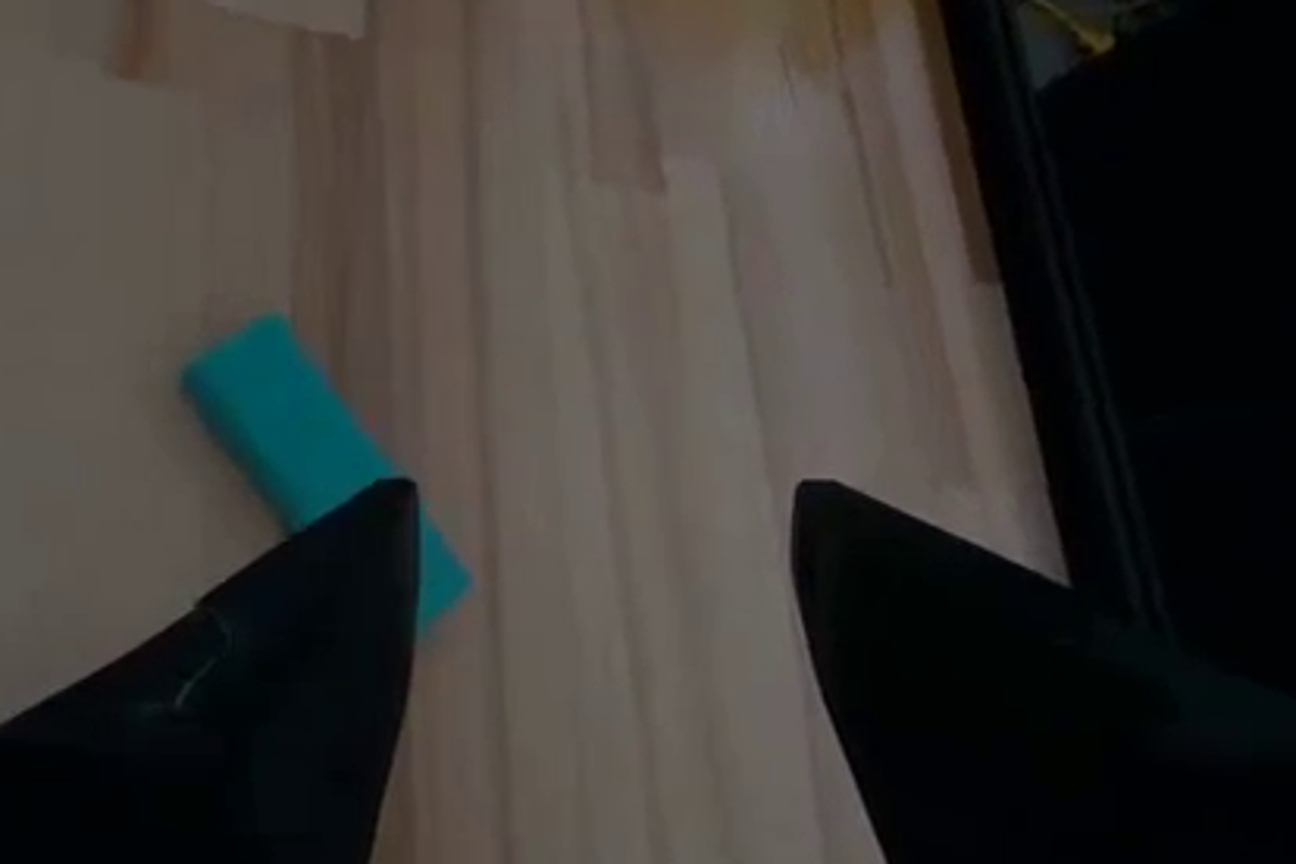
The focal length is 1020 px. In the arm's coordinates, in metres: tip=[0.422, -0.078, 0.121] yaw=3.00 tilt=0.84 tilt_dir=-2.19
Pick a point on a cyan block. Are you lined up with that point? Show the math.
Cyan block: at (320, 461)
Going straight down, the gripper lands at: (285, 629)
Error right in the image ~ 0.002 m
Error up in the image ~ 0.034 m
Image right, in the arm's axes = (cos(yaw), sin(yaw)) = (cos(3.00), sin(3.00)) = (-0.990, 0.141)
Image up, in the arm's axes = (-sin(yaw), cos(yaw)) = (-0.141, -0.990)
Move = error right * image right + error up * image up = 0.002 * (-0.990, 0.141) + 0.034 * (-0.141, -0.990) = (-0.007, -0.033) m
New position = tip + move = (0.422, -0.078) + (-0.007, -0.033) = (0.415, -0.111) m
Distance to move = sqrt((-0.007)**2 + (-0.033)**2) = 0.034 m
Lined up (within 0.02 m)? 0.034 >= 0.02, so no
